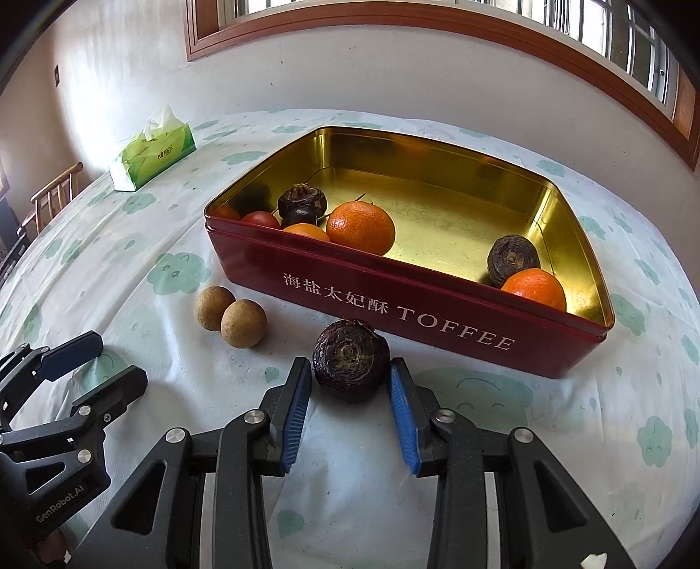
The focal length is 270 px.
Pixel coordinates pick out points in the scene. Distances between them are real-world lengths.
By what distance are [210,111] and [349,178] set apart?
2.576 ft

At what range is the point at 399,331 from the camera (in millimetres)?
138

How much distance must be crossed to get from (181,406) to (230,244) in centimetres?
9.2

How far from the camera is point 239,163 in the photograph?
29.4 centimetres

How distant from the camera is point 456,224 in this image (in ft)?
0.677

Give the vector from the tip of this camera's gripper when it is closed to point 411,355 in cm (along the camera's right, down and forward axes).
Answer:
(3.1, -0.7, 0.5)

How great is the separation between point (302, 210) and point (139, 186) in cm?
31.4

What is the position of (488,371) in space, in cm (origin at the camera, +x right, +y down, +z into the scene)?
(7.5, 3.9, 12.6)

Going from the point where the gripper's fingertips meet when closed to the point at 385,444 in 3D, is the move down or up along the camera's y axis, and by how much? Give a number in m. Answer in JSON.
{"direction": "down", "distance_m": 0.029}

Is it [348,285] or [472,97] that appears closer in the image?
[348,285]

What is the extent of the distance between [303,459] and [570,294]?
7.53 inches

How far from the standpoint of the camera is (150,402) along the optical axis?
11.1 centimetres

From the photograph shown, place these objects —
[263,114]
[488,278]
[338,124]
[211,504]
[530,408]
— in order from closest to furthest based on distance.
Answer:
[211,504] < [530,408] < [488,278] < [338,124] < [263,114]

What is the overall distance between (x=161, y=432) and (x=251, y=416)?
0.258 ft

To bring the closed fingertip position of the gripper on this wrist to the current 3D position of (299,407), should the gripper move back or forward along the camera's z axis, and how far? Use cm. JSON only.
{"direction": "back", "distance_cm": 3.7}

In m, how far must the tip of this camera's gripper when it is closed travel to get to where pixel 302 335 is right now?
0.033

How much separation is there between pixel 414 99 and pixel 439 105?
5.8cm

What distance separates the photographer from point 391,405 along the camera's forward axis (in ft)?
0.385

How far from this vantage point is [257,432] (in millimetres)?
70

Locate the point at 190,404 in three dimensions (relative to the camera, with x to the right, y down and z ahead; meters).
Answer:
(-0.081, 0.055, 0.114)

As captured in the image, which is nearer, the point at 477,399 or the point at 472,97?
the point at 477,399

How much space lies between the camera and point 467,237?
0.195 metres

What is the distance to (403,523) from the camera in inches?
3.24

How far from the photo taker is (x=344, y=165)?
25.9 cm

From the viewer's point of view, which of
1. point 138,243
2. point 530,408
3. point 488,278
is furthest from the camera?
point 138,243

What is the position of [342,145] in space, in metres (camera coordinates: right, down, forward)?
(-0.006, -0.153, 0.241)

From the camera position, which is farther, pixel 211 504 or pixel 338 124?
pixel 338 124
